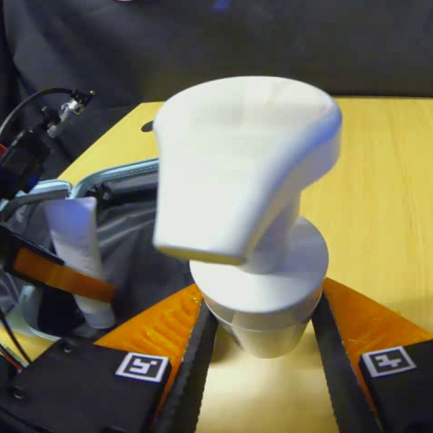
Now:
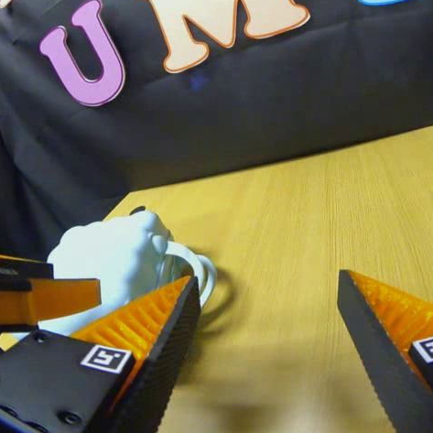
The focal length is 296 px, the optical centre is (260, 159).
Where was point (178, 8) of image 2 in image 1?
out of view
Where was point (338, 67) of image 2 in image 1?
[426, 14]
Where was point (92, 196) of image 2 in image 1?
[95, 106]
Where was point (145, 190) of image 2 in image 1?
[159, 103]
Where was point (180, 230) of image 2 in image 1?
hidden
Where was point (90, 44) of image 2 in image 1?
out of view
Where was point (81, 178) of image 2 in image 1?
[85, 80]
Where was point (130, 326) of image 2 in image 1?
on the gripper
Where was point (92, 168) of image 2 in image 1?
[101, 70]
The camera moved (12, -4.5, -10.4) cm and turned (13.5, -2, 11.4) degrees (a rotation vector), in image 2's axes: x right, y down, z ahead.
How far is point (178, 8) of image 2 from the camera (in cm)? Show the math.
In image 1: out of view, so can't triangulate
Depth ≈ 61.9 cm
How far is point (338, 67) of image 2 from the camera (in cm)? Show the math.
In image 1: (426, 14)
Lens distortion: too large to triangulate
Depth ≈ 64.1 cm
